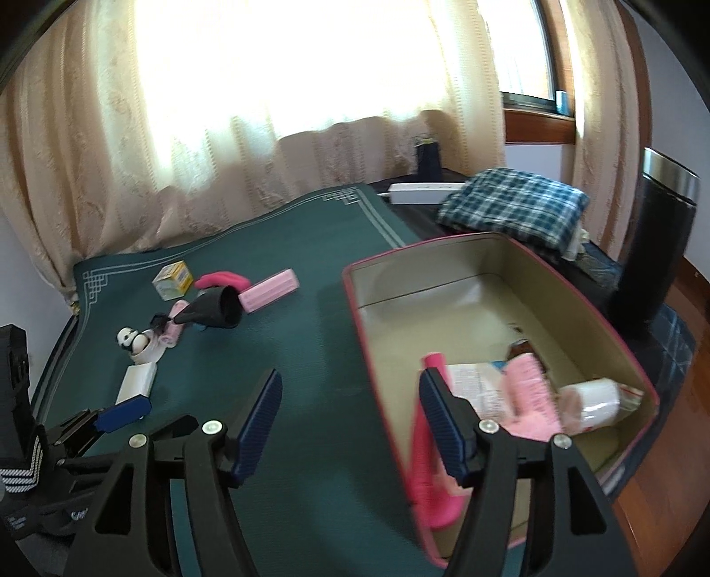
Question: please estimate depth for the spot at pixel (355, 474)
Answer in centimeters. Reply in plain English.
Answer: 16.5 cm or so.

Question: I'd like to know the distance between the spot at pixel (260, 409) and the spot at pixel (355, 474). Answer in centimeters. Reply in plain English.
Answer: ~11.9 cm

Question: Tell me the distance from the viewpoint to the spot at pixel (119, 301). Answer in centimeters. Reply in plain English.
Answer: The camera is 45.4 cm from the spot at pixel (119, 301).

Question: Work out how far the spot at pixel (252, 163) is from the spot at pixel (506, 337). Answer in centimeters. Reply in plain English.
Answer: Approximately 52.7 cm.

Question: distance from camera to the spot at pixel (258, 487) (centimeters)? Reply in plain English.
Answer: Depth: 16.5 cm.

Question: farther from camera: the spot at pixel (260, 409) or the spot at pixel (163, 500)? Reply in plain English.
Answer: That's the spot at pixel (260, 409).

